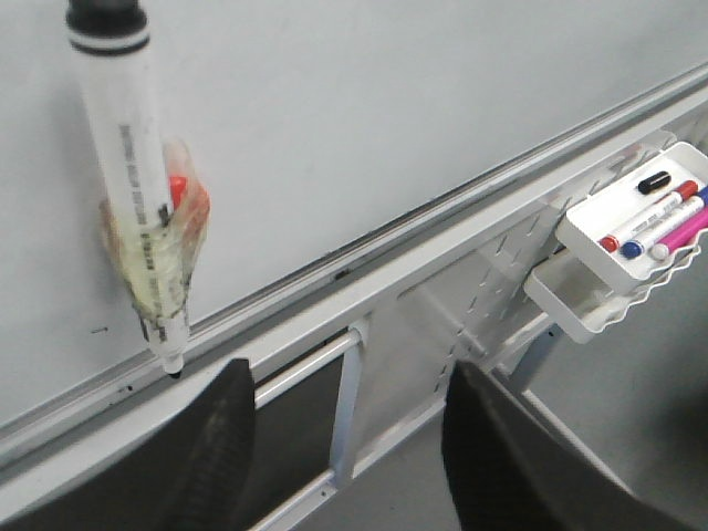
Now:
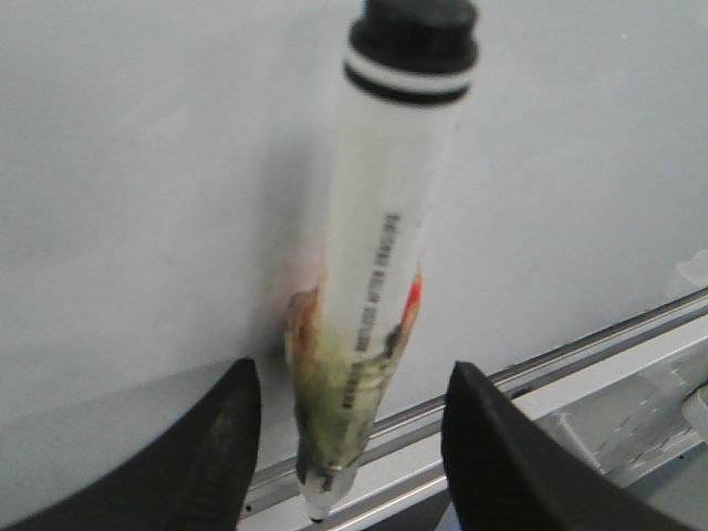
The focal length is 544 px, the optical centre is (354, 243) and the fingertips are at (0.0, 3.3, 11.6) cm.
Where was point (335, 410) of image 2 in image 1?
[143, 272]
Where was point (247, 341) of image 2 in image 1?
[81, 244]
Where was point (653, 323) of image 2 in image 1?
[442, 208]
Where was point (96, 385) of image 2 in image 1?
out of view
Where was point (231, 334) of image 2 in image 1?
[66, 239]
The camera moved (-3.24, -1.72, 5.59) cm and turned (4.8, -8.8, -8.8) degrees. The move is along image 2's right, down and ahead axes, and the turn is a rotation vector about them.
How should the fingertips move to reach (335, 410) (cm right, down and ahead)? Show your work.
In image 1: (143, 272)
Lens distortion: small
Corrected for the turn = (143, 272) rotated by (-4.8, 8.8, 8.8) degrees = (228, 290)
Disparity in y = 290 − 410 = -120 px
Pixels from centre = 290 − 243 = 47 px
Depth = (focal length × move down − pixels from centre × move ahead) ÷ disparity = (544 × (-1.72) − 47 × 5.59) ÷ (-120) = (-935.68 − 262.73) ÷ (-120) = -1198.41 ÷ (-120) = 10.0 cm
Right of the camera = (x − centre x) × depth ÷ focal length = (335 − 354) × 10.0 ÷ 544 = -0.3 cm
Down from the camera = (y − centre y) × depth ÷ focal length = (410 − 243) × 10.0 ÷ 544 = 3.1 cm
Offset = (right, down, depth) − fingertips = (-0.3, 3.1, 10.0) − (0.0, 3.3, 11.6) = (-0.3, -0.2, -1.6) cm
Between the fingers? yes
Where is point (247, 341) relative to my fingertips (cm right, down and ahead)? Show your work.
In image 1: (81, 244)
Lens distortion: small
Corrected for the turn = (81, 244) rotated by (-4.8, 8.8, 8.8) degrees = (178, 255)
Disparity in y = 255 − 341 = -86 px
Pixels from centre = 255 − 243 = 12 px
Depth = (focal length × move down − pixels from centre × move ahead) ÷ disparity = (544 × (-1.72) − 12 × 5.59) ÷ (-86) = (-935.68 − 67.08) ÷ (-86) = -1002.76 ÷ (-86) = 11.7 cm
Right of the camera = (x − centre x) × depth ÷ focal length = (247 − 354) × 11.7 ÷ 544 = -2.3 cm
Down from the camera = (y − centre y) × depth ÷ focal length = (341 − 243) × 11.7 ÷ 544 = 2.1 cm
Offset = (right, down, depth) − fingertips = (-2.3, 2.1, 11.7) − (0.0, 3.3, 11.6) = (-2.3, -1.2, 0.1) cm
Between the fingers? maybe
